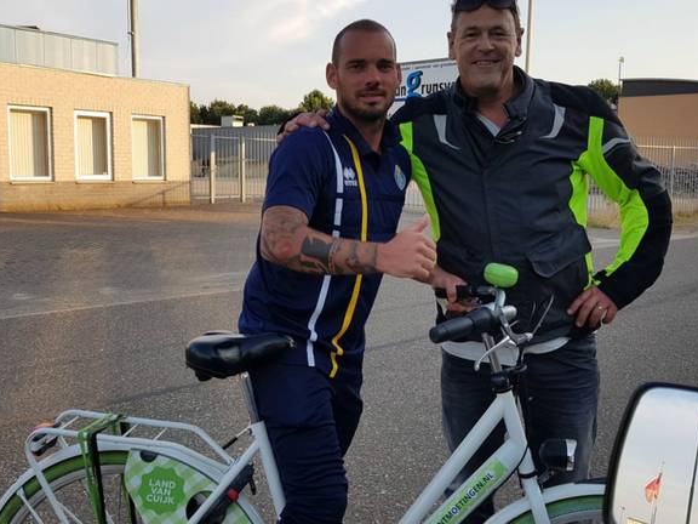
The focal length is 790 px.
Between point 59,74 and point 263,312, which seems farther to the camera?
point 59,74

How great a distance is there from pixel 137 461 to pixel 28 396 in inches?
122

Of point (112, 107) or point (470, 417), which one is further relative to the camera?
point (112, 107)

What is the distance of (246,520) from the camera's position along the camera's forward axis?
91.1 inches

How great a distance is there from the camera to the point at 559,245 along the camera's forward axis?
252 centimetres

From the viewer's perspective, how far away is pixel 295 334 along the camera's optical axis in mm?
2230

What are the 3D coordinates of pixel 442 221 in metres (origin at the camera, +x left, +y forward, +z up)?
(-0.31, 2.61, 0.13)

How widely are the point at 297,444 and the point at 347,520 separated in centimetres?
141

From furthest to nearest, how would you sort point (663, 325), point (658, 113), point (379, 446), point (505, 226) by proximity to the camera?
point (658, 113) > point (663, 325) > point (379, 446) > point (505, 226)

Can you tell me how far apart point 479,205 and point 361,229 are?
0.49m

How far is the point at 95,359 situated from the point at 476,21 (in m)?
4.49

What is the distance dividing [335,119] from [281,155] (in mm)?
280

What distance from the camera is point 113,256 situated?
40.0 ft

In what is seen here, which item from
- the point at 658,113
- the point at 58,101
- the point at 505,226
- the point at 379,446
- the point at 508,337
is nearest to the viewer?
the point at 508,337

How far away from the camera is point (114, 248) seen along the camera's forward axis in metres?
13.2

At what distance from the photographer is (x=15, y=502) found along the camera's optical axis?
2.53 metres

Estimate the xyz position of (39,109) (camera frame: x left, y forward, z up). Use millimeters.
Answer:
(7576, 19577, 3723)

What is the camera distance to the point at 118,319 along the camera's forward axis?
24.9ft

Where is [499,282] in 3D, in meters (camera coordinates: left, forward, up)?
(-0.39, 2.05, -0.05)

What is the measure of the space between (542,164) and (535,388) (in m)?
0.73

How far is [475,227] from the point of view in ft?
8.27

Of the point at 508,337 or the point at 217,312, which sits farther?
the point at 217,312

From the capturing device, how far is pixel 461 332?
6.36 ft
